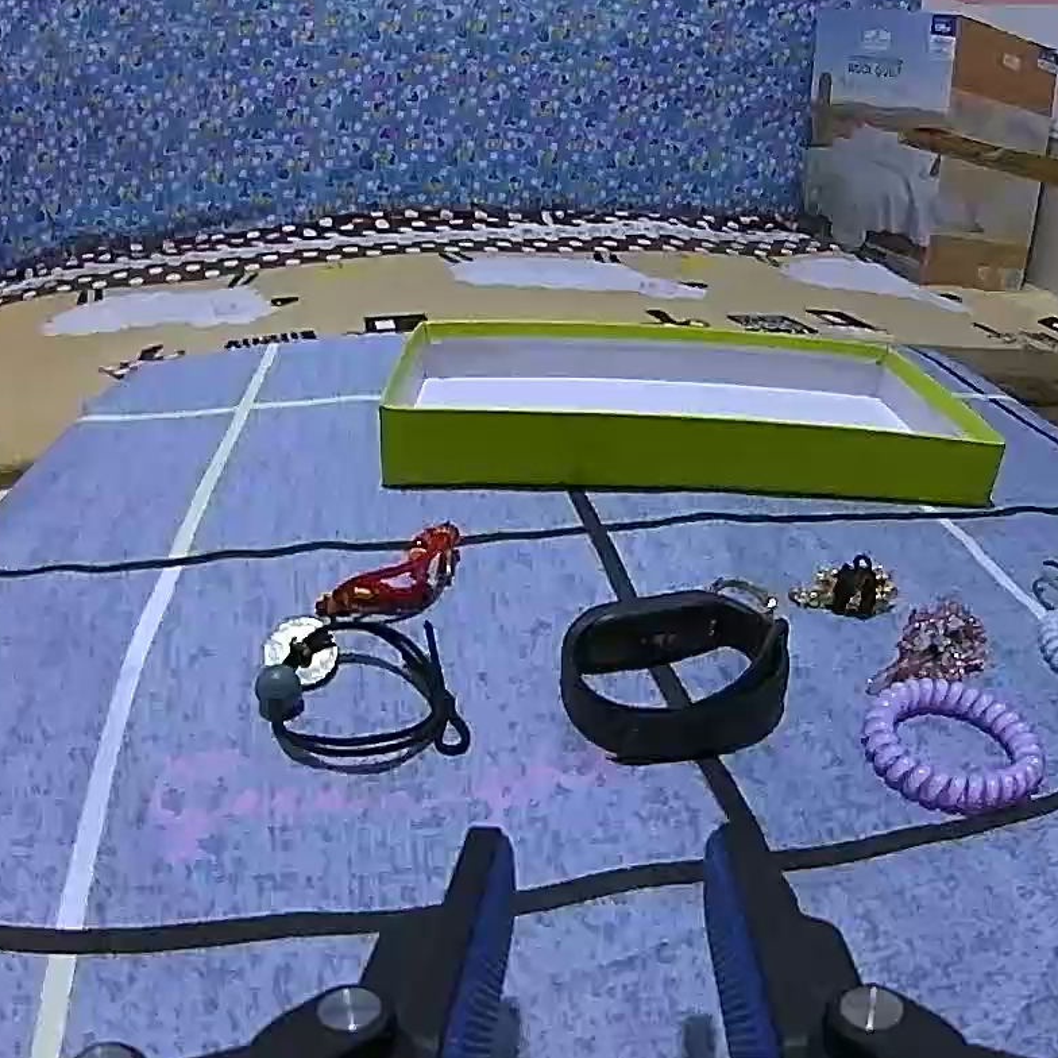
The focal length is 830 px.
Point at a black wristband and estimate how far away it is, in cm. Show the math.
Position in the image: (651, 629)
Edge pixels: (562, 689), (788, 664)
Apparent span = √((788 − 562)² + (689 − 664)²) = 227 px
True span ≈ 6.2 cm
Distance = focal length × true span ÷ apparent span = 830 × 6.2 ÷ 227 = 22.7 cm
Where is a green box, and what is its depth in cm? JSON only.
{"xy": [665, 379], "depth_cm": 46.4}
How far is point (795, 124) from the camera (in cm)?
145.5
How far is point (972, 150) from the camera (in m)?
0.611
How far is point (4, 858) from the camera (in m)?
0.157
